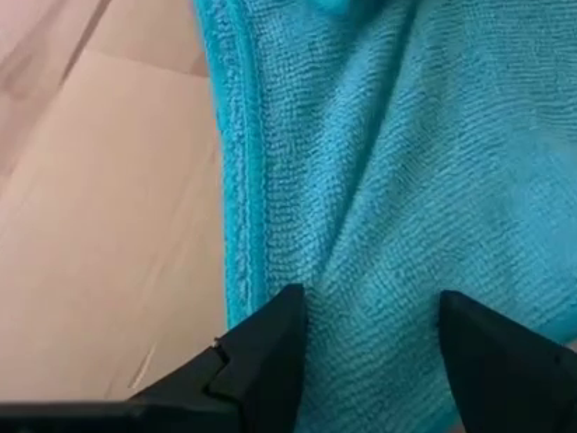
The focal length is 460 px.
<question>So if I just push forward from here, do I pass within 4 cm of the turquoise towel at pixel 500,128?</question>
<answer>No</answer>
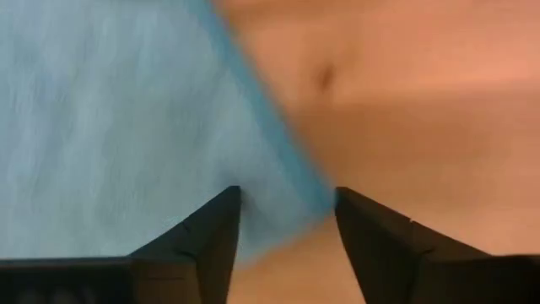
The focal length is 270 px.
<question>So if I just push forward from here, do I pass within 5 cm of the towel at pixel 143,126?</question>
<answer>No</answer>
